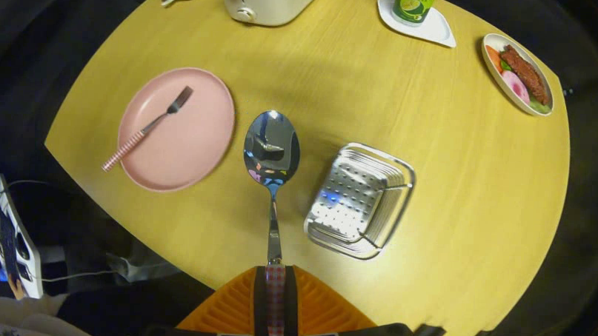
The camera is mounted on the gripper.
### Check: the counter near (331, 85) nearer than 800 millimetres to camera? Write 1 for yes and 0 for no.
1

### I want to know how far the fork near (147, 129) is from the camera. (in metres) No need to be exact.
0.31 metres

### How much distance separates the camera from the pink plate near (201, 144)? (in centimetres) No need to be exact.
31 centimetres

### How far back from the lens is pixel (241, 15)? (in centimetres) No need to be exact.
31 centimetres

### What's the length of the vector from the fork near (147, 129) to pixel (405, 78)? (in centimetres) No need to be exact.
39 centimetres

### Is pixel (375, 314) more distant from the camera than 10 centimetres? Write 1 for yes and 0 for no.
1

